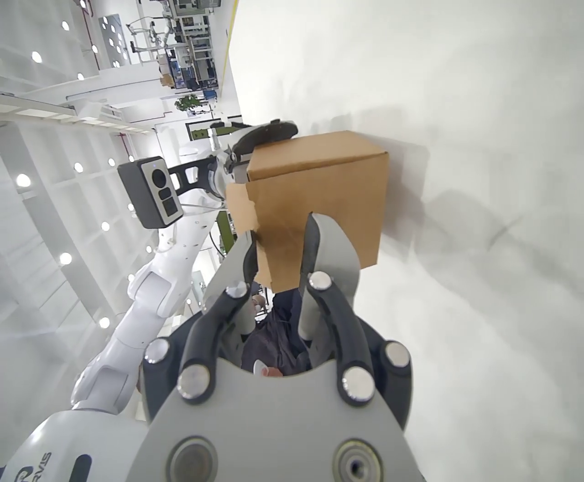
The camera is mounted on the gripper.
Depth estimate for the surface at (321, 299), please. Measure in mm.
78 millimeters.
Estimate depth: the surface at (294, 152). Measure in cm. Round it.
14 centimeters.
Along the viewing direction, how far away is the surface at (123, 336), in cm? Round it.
43 centimeters.
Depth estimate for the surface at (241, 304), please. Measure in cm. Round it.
8 centimeters.
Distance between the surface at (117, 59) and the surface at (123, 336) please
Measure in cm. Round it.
674 centimeters.
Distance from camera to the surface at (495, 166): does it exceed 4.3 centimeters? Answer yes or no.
Yes.
